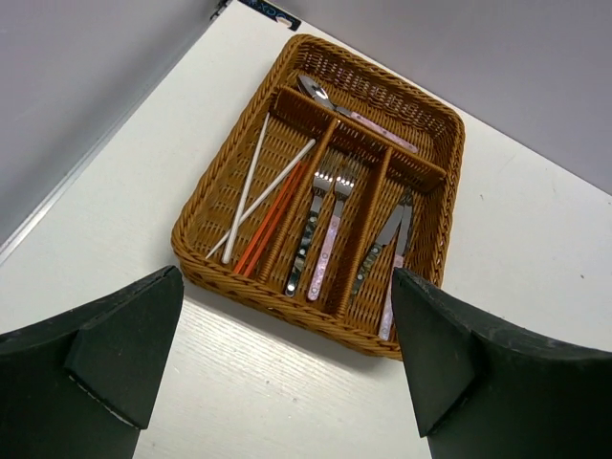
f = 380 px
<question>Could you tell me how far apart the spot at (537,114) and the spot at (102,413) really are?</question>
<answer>About 75.3 centimeters, straight-line.</answer>
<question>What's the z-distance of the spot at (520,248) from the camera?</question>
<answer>It's roughly 58.0 centimeters from the lens.</answer>
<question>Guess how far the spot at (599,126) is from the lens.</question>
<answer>61.5 centimeters.</answer>
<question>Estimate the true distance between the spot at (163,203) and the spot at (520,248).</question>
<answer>The distance is about 52.6 centimeters.</answer>
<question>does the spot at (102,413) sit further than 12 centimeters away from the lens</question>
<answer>No</answer>
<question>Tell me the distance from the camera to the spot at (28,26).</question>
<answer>I'd say 31.5 centimeters.</answer>
